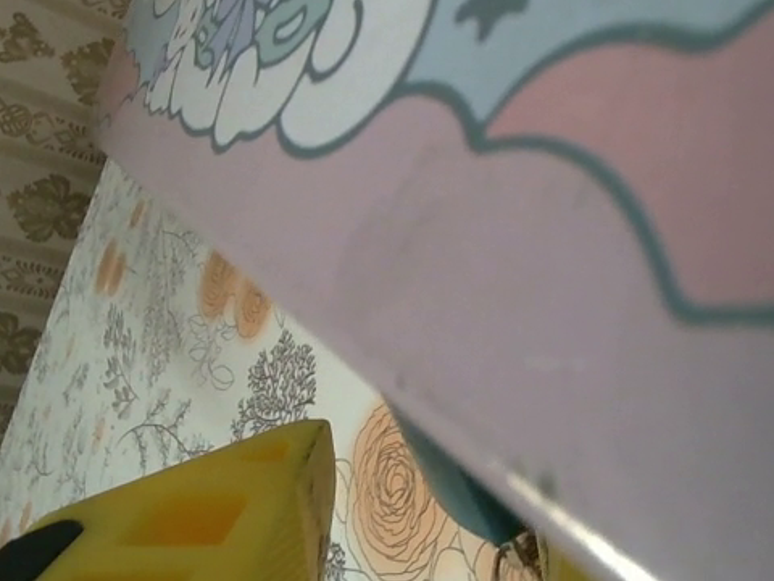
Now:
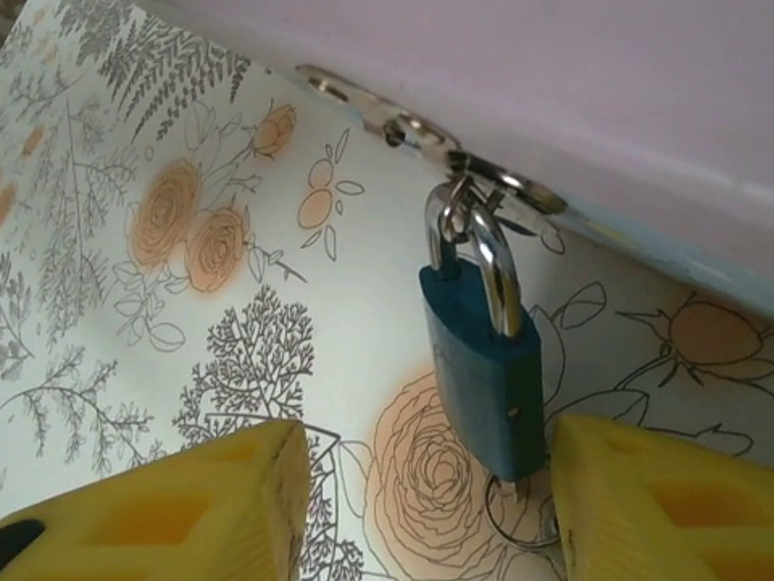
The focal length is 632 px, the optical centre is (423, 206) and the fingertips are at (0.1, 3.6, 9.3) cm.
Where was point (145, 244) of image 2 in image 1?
[209, 299]
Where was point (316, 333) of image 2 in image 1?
[317, 369]
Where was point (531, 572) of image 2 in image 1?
[451, 564]
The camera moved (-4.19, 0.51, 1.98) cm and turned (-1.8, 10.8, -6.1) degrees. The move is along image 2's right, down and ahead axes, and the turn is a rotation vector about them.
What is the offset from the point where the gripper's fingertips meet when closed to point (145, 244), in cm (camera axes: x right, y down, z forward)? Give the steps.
In image 1: (209, 299)
Lens distortion: small
With the camera's turn undone = (209, 299) rotated by (1.8, -10.8, 6.1) degrees = (58, 254)
Disparity in x = 58 - 145 = -87 px
Pixels from centre = 58 - 423 = -365 px
Depth = (focal length * move right - pixels from centre * move ahead) / disparity = (632 * (-4.19) - (-365) * 1.98) / (-87) = (-2648.08 - (-722.7)) / (-87) = -1925.38 / (-87) = 22.1 cm
Right of the camera = (x - centre x) * depth / focal length = (145 - 423) * 22.1 / 632 = -9.7 cm
Down from the camera = (y - centre y) * depth / focal length = (244 - 206) * 22.1 / 632 = 1.3 cm
From the fingertips = (right, down, depth) - fingertips = (-9.7, 1.3, 22.1) - (0.1, 3.6, 9.3) = (-9.8, -2.3, 12.8) cm
Between the fingers? no
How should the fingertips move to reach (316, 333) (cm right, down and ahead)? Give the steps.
In image 1: (317, 369)
Lens distortion: small
With the camera's turn undone = (317, 369) rotated by (1.8, -10.8, 6.1) degrees = (174, 337)
Disparity in x = 174 - 316 = -142 px
Pixels from centre = 174 - 423 = -249 px
Depth = (focal length * move right - pixels from centre * move ahead) / disparity = (632 * (-4.19) - (-249) * 1.98) / (-142) = (-2648.08 - (-493.02)) / (-142) = -2155.06 / (-142) = 15.2 cm
Right of the camera = (x - centre x) * depth / focal length = (316 - 423) * 15.2 / 632 = -2.6 cm
Down from the camera = (y - centre y) * depth / focal length = (333 - 206) * 15.2 / 632 = 3.1 cm
From the fingertips = (right, down, depth) - fingertips = (-2.6, 3.1, 15.2) - (0.1, 3.6, 9.3) = (-2.7, -0.5, 5.9) cm
Between the fingers? no
